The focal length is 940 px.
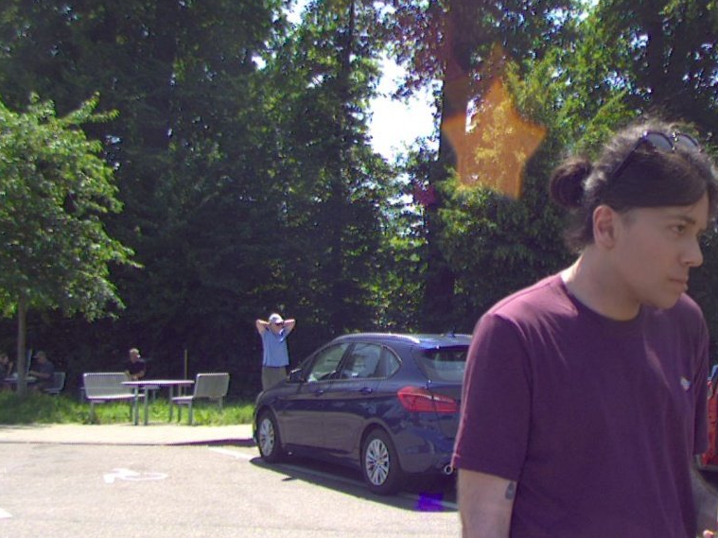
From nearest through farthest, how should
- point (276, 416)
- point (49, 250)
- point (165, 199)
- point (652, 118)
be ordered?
point (652, 118) → point (276, 416) → point (49, 250) → point (165, 199)

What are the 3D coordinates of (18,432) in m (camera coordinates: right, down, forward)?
(-5.28, 2.47, 14.88)

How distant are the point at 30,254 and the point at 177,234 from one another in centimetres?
847

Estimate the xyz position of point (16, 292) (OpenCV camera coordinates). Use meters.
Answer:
(-6.33, 0.46, 17.94)

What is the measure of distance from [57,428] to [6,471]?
4.76 m

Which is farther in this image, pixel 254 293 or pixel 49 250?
pixel 254 293

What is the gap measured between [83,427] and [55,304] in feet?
13.2

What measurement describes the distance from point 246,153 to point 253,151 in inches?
11.8

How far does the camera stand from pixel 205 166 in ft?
94.8

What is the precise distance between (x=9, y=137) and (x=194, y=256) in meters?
9.64

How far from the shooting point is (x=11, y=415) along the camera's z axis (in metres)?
16.6

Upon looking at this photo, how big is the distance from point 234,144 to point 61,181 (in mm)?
11917

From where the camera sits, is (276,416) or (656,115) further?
(276,416)

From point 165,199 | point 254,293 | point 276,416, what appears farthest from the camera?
point 254,293

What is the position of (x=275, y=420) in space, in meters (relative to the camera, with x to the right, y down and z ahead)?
(-0.99, 1.76, 11.32)

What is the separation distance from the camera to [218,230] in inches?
1085

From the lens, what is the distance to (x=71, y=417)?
1710 centimetres

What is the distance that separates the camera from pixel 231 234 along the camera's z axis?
90.5 feet

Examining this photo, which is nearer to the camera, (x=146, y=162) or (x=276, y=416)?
(x=276, y=416)

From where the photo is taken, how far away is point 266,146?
95.3 feet

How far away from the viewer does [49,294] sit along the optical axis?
18289 millimetres

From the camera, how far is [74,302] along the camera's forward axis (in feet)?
62.5

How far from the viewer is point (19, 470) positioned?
428 inches
